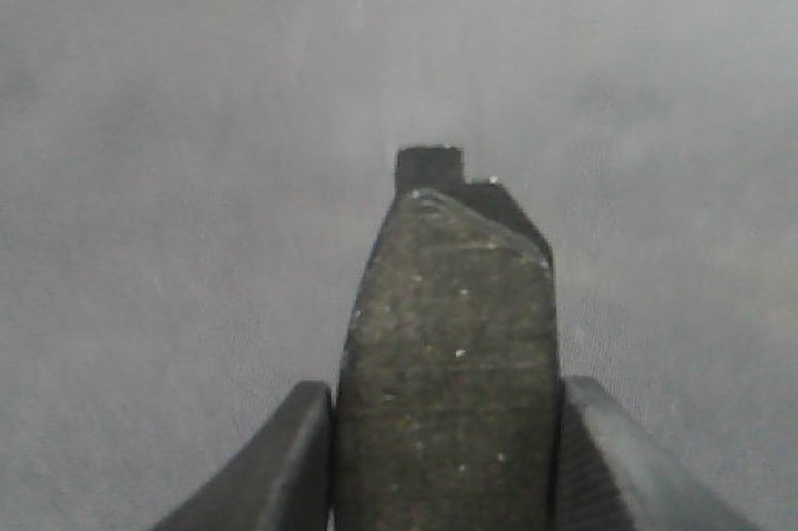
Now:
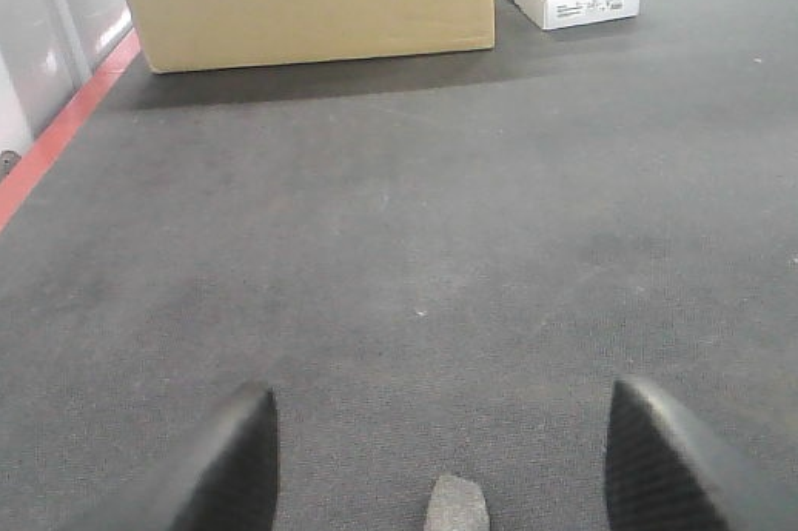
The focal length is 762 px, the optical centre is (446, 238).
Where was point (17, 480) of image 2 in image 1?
out of view
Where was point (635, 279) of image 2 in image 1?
[631, 138]
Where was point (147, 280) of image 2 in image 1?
[78, 81]
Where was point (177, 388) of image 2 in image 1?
[115, 219]
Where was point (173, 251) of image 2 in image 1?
[108, 46]
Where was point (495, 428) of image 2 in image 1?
hidden
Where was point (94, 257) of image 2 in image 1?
[15, 44]
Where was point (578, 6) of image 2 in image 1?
out of view
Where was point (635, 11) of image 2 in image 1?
out of view
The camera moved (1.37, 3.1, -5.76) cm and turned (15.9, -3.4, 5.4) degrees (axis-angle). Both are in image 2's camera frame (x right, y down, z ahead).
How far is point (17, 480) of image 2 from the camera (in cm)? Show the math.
In image 1: out of view, so can't triangulate
Depth by eye ≈ 43.2 cm
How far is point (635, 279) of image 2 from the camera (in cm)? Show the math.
In image 1: (631, 138)
Lens distortion: small
Without the rotation = (631, 138) rotated by (-15.9, 3.4, -5.4) degrees = (679, 331)
Disparity in y = 331 − 279 = 52 px
Pixels from centre = 331 − 238 = 93 px
Depth = (focal length × move down − pixels from centre × move ahead) / disparity = (762 × 3.1 − 93 × (-5.76)) / 52 = (2362.2 − (-535.68)) / 52 = 2897.88 / 52 = 55.7 cm
